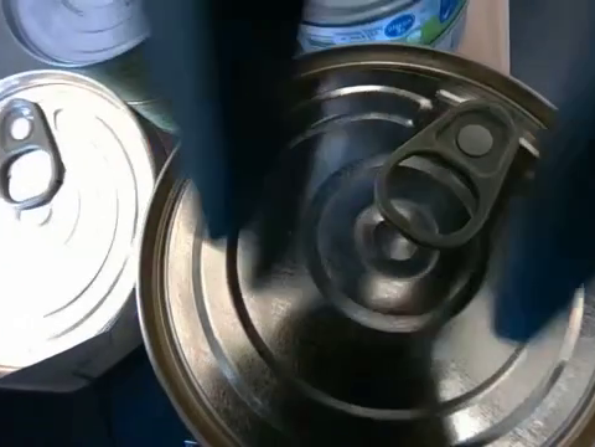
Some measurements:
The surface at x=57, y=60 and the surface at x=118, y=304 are 10.4 cm apart.
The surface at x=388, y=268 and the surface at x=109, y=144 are 8.6 cm apart.
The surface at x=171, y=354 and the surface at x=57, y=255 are 6.4 cm apart.
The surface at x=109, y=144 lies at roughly 11.5 cm from the camera.
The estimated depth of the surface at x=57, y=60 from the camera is 15.5 cm.
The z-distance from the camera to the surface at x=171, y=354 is 7.0 cm.
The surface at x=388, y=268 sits 7.4 cm from the camera.
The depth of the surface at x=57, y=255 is 11.5 cm.
